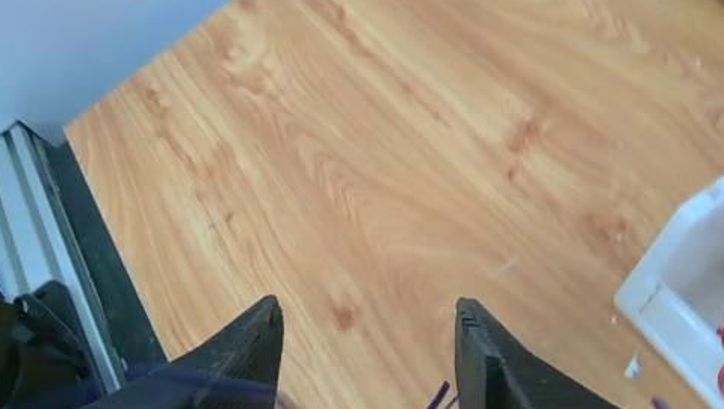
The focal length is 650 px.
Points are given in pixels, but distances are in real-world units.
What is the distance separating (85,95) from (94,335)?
28.2 cm

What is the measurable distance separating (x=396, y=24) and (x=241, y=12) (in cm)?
16.2

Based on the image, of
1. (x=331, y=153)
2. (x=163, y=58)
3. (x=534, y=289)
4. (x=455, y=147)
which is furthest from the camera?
(x=163, y=58)

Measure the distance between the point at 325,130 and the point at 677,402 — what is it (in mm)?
303

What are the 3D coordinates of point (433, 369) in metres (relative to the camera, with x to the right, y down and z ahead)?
(0.042, 0.096, 0.374)

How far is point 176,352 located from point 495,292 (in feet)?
0.72

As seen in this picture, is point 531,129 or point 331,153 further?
point 331,153

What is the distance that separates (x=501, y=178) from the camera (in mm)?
421

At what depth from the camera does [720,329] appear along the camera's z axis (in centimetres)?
32.1

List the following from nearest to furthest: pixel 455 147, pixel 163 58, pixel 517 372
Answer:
pixel 517 372 → pixel 455 147 → pixel 163 58

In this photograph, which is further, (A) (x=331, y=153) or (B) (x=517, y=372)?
(A) (x=331, y=153)

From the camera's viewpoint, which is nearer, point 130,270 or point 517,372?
point 517,372

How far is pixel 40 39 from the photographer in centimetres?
60.5

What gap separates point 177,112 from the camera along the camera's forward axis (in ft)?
1.87

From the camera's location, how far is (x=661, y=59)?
421 mm

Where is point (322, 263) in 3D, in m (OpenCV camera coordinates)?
(-0.026, 0.040, 0.438)

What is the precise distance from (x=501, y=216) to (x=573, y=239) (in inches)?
1.88

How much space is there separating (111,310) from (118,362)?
4.6cm

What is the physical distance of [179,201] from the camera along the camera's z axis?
0.52 metres

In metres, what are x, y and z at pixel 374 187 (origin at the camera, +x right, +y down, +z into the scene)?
(0.009, -0.011, 0.455)

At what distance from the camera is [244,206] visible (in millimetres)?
490

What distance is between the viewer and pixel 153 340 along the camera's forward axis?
1.527 feet

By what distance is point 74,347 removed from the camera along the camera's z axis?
1.500 feet
